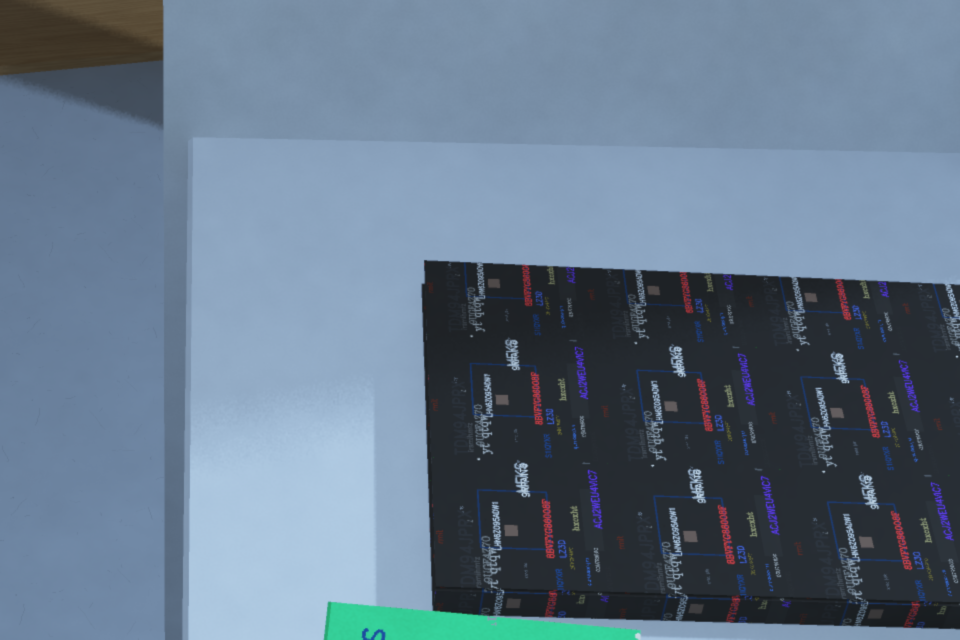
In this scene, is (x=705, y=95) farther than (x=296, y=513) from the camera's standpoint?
Yes

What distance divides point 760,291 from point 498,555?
17.4cm

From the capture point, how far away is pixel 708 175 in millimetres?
890

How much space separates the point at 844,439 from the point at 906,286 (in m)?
0.092

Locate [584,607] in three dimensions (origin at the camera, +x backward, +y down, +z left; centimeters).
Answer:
(-70.9, 9.6, -3.5)

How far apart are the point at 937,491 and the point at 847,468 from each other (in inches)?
1.27

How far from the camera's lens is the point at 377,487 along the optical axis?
2.448 ft

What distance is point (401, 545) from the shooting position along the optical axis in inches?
28.66

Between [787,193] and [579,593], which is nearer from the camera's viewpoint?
[579,593]

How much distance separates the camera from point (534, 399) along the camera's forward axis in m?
0.766

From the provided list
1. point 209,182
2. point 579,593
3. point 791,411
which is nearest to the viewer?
point 579,593

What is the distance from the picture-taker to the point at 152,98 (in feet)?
6.573

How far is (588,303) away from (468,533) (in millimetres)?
126

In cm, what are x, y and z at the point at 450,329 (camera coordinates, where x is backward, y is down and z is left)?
(-78.8, 0.4, 1.1)

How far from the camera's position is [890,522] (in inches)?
29.15

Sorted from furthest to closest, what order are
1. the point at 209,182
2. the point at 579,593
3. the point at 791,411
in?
1. the point at 209,182
2. the point at 791,411
3. the point at 579,593

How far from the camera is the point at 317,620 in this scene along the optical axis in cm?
70.1

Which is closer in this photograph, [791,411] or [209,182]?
[791,411]

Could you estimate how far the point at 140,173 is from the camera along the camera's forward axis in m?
1.924

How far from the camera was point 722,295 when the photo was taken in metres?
0.817

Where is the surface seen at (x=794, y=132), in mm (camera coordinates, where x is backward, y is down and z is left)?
(-902, -79, -133)

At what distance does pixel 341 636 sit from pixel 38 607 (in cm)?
116.0

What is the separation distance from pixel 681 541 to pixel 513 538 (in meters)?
0.058
